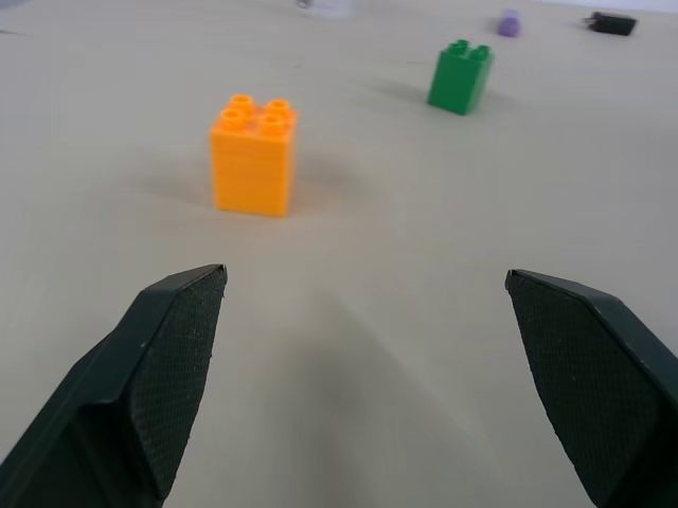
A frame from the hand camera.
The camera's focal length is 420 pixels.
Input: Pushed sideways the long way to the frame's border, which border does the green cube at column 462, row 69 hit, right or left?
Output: left
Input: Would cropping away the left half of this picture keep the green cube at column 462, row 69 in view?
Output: yes
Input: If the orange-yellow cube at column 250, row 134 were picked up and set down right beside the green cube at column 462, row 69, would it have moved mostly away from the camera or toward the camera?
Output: away from the camera
